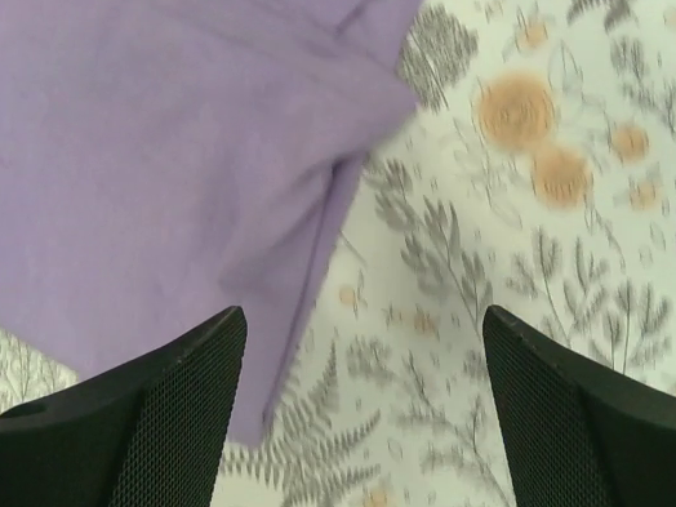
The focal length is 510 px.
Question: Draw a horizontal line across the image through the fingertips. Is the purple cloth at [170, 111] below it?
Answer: No.

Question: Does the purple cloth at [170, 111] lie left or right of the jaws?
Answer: In this image, the purple cloth at [170, 111] sits on the gripper's left.

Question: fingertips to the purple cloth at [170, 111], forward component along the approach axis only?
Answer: Only counting the approach direction, the purple cloth at [170, 111] is forward of the fingertip plane by 0.160 m.

